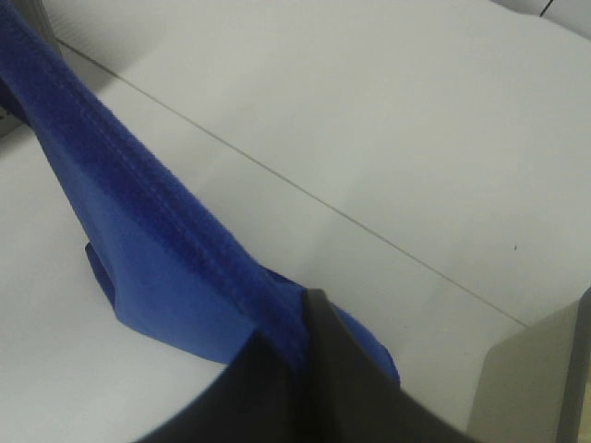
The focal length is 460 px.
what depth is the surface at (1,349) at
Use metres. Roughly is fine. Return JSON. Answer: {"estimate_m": 0.47}
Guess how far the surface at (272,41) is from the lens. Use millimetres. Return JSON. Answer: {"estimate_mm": 703}
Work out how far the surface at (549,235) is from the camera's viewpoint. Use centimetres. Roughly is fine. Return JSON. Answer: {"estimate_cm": 60}
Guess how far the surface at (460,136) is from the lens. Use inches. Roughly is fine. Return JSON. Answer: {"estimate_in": 26}
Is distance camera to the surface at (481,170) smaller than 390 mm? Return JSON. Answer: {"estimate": false}
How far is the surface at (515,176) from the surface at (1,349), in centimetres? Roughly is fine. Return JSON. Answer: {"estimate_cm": 65}
